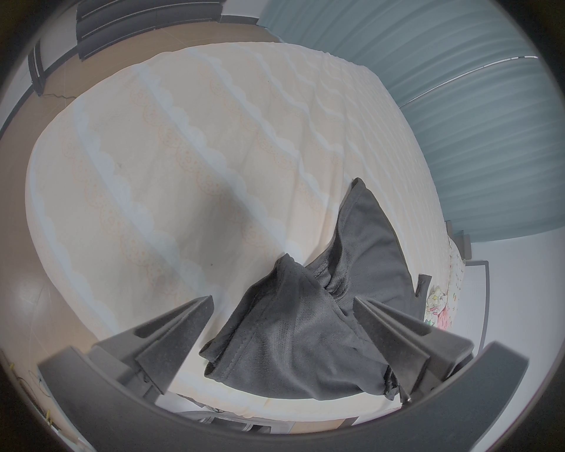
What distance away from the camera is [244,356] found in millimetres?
99

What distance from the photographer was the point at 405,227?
1.019ft

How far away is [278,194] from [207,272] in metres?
0.095

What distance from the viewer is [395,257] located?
0.254 meters

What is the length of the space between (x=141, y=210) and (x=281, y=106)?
19.7 cm

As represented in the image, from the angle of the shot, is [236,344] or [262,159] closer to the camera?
[236,344]

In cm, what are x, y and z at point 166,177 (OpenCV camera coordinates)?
(-9.0, -3.8, 10.0)

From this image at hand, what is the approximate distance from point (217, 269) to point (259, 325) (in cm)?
5.5

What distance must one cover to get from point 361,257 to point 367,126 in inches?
12.55

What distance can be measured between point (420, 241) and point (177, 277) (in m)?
0.603

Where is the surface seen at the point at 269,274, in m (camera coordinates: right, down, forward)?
(-0.011, 0.043, 0.132)

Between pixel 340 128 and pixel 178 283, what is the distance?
0.984 feet

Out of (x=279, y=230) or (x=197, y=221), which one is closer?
(x=197, y=221)

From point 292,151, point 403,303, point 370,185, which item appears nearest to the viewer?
point 292,151

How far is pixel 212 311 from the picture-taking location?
89mm

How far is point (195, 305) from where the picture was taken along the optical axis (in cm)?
7.2

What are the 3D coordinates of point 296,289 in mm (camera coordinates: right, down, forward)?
(13, 54, 125)

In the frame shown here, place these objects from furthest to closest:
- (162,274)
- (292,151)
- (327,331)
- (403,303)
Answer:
1. (403,303)
2. (292,151)
3. (327,331)
4. (162,274)

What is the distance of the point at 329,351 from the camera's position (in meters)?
0.142

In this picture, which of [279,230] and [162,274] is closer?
[162,274]

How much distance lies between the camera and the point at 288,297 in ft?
0.394

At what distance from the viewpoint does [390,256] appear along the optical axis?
9.52 inches

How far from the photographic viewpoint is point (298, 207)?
15.9 centimetres
